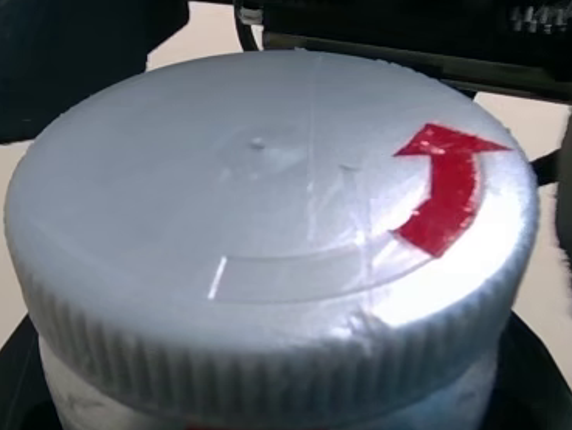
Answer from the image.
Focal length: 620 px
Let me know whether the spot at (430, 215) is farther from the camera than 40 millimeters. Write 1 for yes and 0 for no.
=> 1
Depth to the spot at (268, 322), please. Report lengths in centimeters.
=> 5.7
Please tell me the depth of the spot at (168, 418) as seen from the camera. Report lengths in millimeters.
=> 61
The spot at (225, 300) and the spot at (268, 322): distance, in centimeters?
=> 0.5
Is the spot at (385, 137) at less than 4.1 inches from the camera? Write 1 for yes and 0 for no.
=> 1
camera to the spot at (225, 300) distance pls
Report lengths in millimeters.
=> 58
